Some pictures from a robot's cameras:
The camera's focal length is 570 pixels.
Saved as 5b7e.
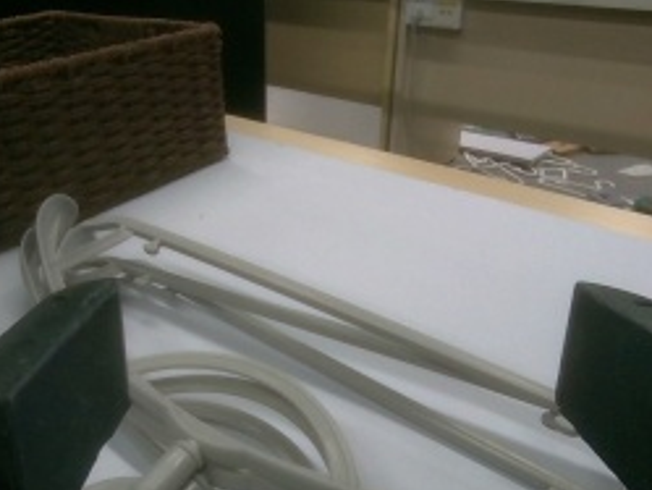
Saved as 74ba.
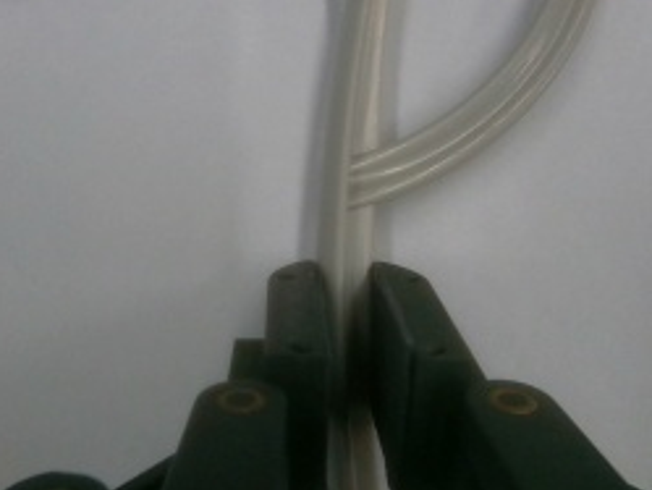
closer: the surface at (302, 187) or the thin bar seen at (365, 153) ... The thin bar seen at (365, 153)
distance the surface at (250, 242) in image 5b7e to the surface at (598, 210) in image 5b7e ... 31.4 cm
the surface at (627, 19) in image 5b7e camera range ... 144.1 cm
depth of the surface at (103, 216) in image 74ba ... 11.5 cm
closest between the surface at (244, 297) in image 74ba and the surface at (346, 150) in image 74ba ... The surface at (346, 150) in image 74ba
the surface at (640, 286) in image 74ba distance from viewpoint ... 12.2 cm
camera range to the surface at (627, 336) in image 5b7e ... 8.7 cm
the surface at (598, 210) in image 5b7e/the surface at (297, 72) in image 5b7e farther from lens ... The surface at (297, 72) in image 5b7e
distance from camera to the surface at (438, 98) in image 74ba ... 10.1 cm
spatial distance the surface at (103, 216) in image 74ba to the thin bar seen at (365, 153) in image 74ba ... 5.6 cm
